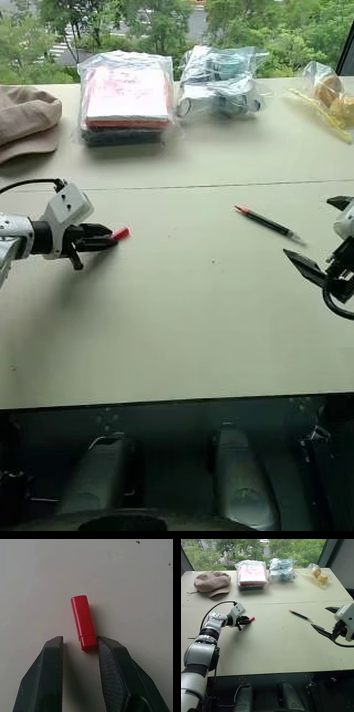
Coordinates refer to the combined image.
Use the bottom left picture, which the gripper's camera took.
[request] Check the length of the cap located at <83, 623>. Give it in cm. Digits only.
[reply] 3.2
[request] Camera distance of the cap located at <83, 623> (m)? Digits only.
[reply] 0.098
